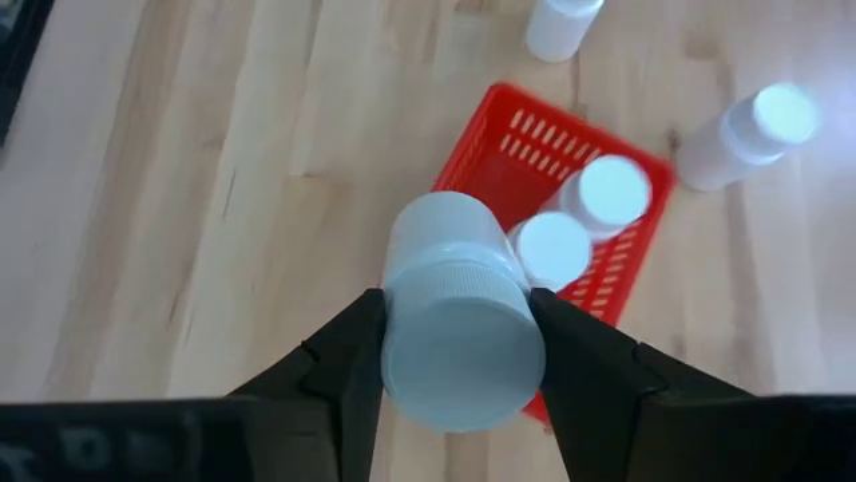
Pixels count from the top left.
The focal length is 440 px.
In the camera view, does sliding the cap at (x=462, y=362) away from the white bottle at (x=744, y=139) mean moving it right or left?
Answer:
left
A person stands opposite the camera, facing it. Is 'reach left from the white bottle at (x=744, y=139)' the right advice for getting the cap at (x=462, y=362)?
Answer:
no
If both were the same real size, which would look bigger in the photo: the white bottle at (x=744, y=139) or the cap at (x=462, y=362)?
Answer:
the cap
If you set aside whichever of the cap at (x=462, y=362) and the white bottle at (x=744, y=139) is farther from the camera, is the cap at (x=462, y=362) what remains?
Answer:
yes
